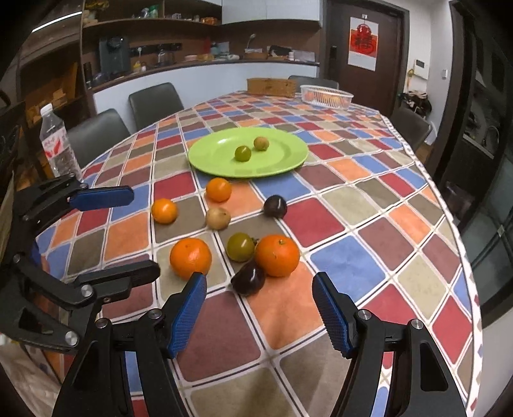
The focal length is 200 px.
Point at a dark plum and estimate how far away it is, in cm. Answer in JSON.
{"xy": [249, 279], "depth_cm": 15.9}
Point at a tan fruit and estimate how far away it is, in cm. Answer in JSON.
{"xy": [218, 218], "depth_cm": 21.0}
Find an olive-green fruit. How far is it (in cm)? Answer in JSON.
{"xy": [241, 247], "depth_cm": 18.3}
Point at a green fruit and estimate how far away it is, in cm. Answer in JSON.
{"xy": [243, 153], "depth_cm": 32.1}
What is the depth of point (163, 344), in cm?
6.1
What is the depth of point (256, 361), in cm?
12.7
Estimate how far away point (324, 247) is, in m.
0.207
